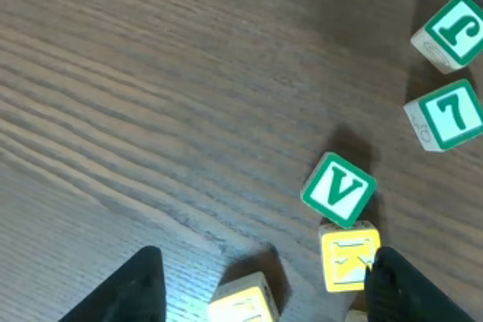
[request] fingertips to the yellow-edged block at (350, 245), forward component along the gripper's pointing direction only, in cm? Just the number.
[reply] 11.8
[request] In which direction and by how much should the end effector translate sideways to align with the yellow-edged block at (350, 245), in cm? Just the number. Count right as positive.
[reply] 4.7
